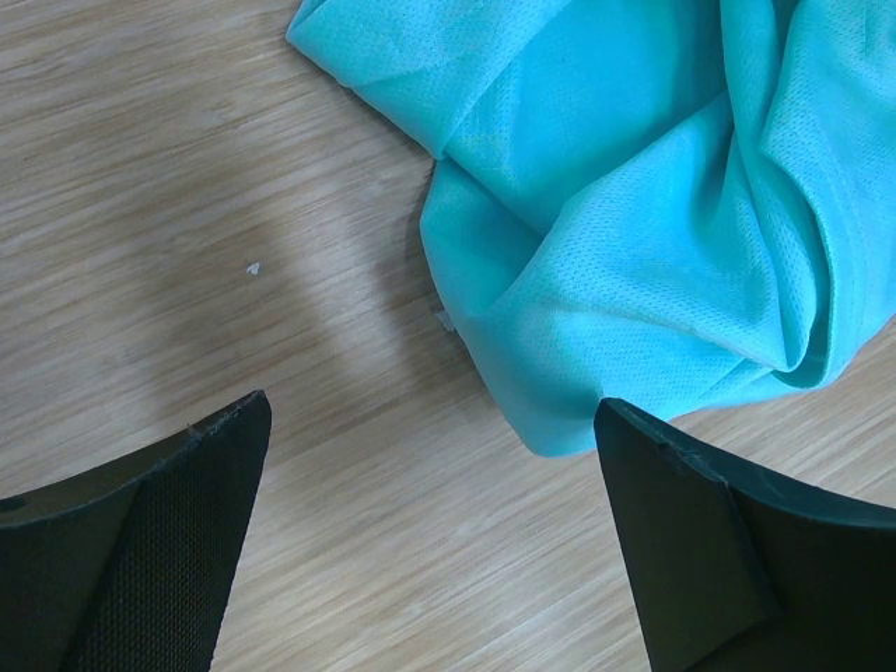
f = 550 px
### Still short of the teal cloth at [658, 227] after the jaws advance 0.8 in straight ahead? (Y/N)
Y

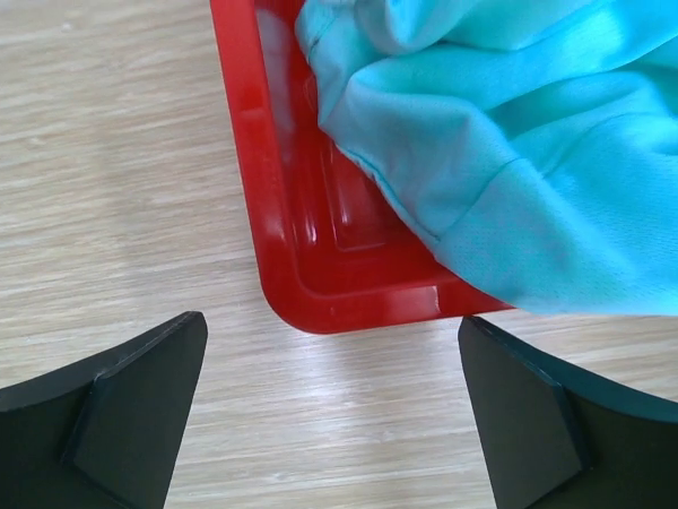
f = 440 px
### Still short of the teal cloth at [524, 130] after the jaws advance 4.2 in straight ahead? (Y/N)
N

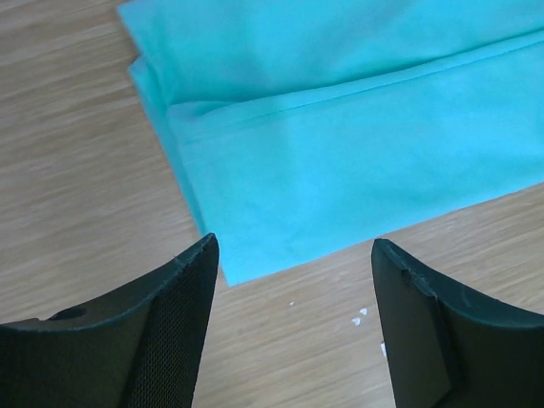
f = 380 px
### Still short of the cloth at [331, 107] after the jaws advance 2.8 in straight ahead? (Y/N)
Y

